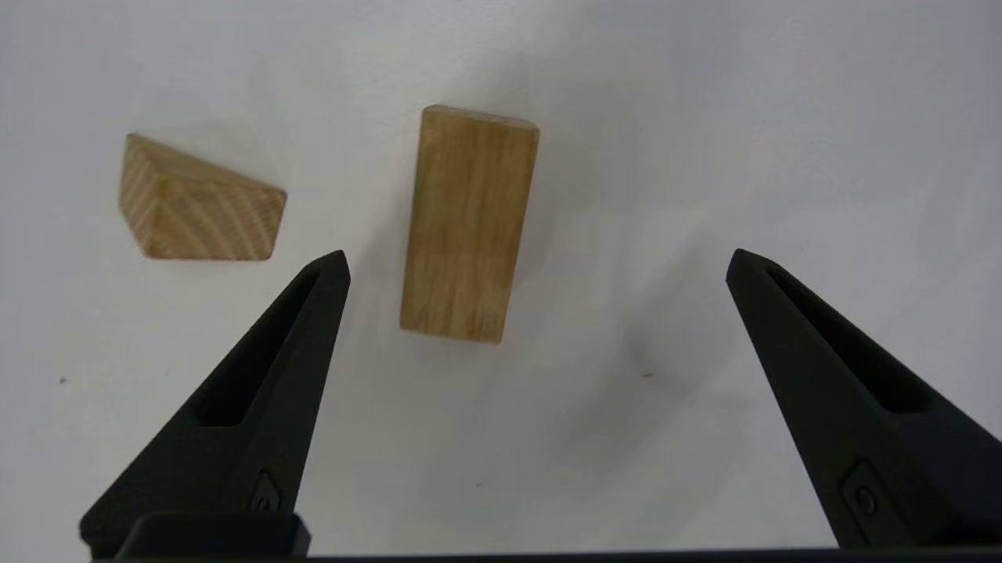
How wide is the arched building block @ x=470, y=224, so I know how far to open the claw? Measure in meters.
0.029 metres.
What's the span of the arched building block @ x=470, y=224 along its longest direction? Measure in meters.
0.060 metres.
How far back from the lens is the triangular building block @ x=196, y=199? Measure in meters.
0.138 metres.
